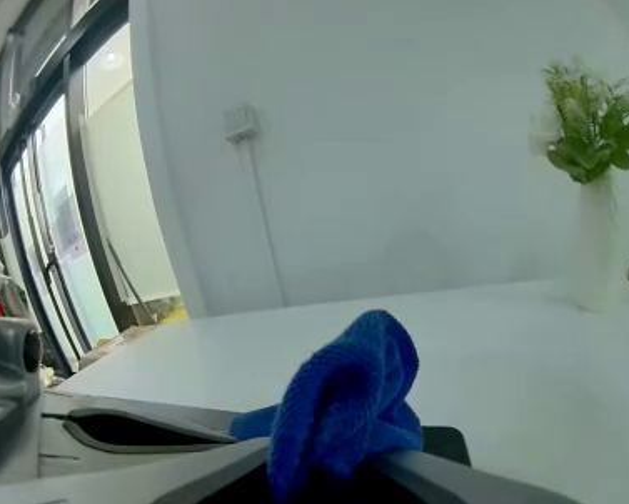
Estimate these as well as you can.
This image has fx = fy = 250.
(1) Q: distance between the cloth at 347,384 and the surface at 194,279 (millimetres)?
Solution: 827 millimetres
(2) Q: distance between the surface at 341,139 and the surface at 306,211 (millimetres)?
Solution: 202 millimetres
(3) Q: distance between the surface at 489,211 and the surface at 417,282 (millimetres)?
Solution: 254 millimetres
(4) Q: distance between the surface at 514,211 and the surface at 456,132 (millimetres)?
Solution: 235 millimetres
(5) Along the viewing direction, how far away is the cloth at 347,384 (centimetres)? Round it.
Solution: 7 centimetres
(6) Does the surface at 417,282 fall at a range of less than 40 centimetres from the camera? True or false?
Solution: False
